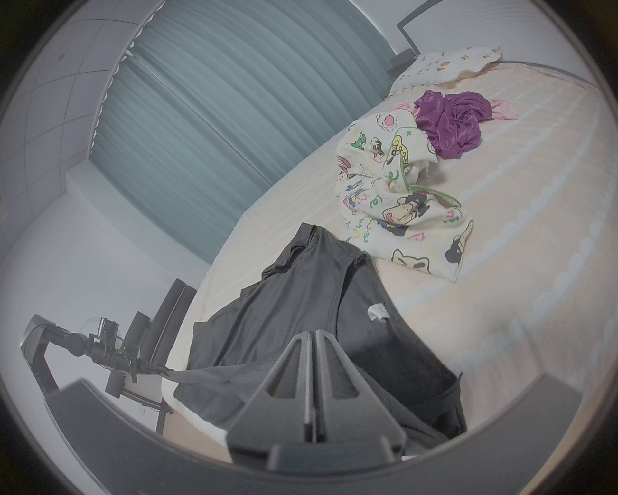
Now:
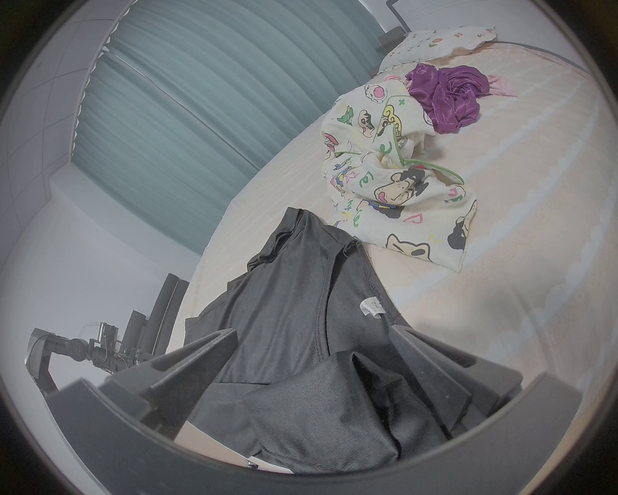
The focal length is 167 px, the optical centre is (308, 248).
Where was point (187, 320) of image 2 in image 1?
[196, 324]
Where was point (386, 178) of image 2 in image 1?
[393, 201]
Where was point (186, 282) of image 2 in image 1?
[193, 289]
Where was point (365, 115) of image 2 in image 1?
[376, 142]
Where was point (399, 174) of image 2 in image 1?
[404, 198]
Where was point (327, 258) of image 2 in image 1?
[340, 269]
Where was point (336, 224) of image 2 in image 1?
[348, 240]
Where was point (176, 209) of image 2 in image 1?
[188, 217]
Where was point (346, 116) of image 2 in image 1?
[359, 142]
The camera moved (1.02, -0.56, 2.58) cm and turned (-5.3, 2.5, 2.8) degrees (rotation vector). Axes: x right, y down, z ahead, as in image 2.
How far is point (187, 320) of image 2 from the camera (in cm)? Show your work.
Match in image 1: (196, 324)
Lens distortion: too large to triangulate
Depth ≈ 44.8 cm
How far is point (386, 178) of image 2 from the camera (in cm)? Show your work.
Match in image 1: (393, 201)
Lens distortion: too large to triangulate
Depth ≈ 14.9 cm
